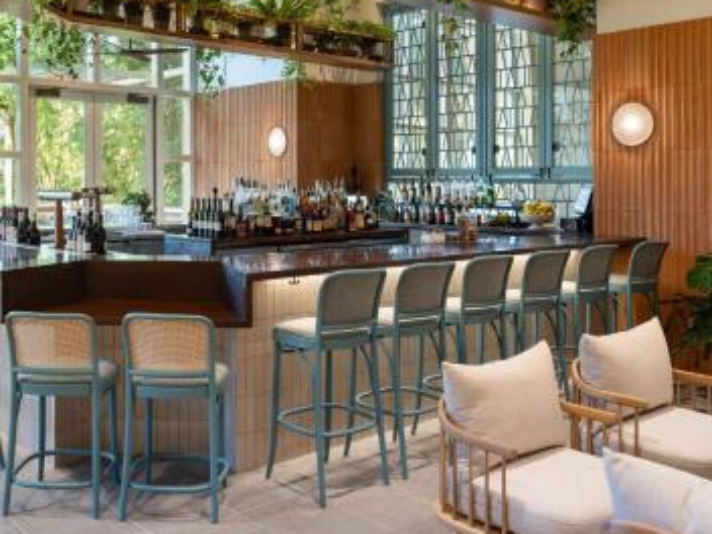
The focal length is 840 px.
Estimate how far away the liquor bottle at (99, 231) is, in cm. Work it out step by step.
Edges: (98, 212), (98, 254)
Actual size ~ 24.7 cm
Size in the image = 254 - 212 = 42 px
Depth = focal length * actual size / size in the image = 840 * 24.7 / 42 = 494.0 cm
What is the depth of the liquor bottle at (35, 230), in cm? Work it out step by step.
Edges: (34, 216), (34, 246)
Actual size ~ 20.4 cm
Size in the image = 246 - 216 = 30 px
Depth = focal length * actual size / size in the image = 840 * 20.4 / 30 = 571.2 cm
